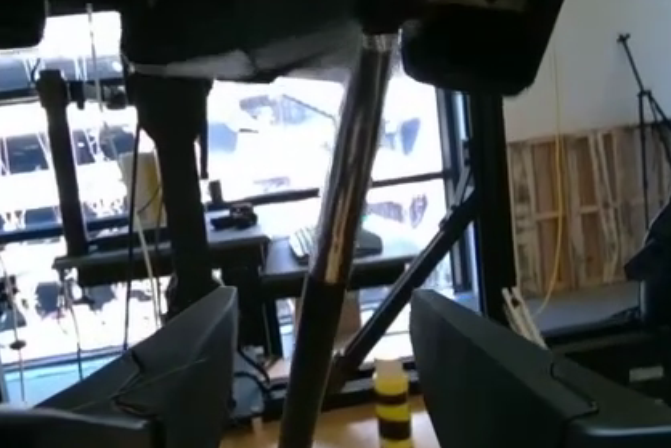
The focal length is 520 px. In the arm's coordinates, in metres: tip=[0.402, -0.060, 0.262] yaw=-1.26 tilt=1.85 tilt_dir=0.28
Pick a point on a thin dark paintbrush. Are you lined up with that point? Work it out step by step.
Thin dark paintbrush: at (333, 232)
Where the gripper would land if lowered straight down: (322, 310)
Error right in the image ≈ 0.002 m
Error up in the image ≈ -0.020 m, ignoring height (the point only appears above the landing spot because of the viewpoint)
Image right, in the arm's axes = (cos(yaw), sin(yaw)) = (cos(-1.26), sin(-1.26)) = (0.306, -0.952)
Image up, in the arm's axes = (-sin(yaw), cos(yaw)) = (0.952, 0.306)
Move = error right * image right + error up * image up = 0.002 * (0.306, -0.952) + (-0.020) * (0.952, 0.306) = (-0.018, -0.008) m
New position = tip + move = (0.402, -0.060) + (-0.018, -0.008) = (0.384, -0.068) m
Distance to move = sqrt((-0.018)^2 + (-0.008)^2) = 0.01970 m
Lined up (within 0.02 m)? 0.01970 < 0.02, so yes
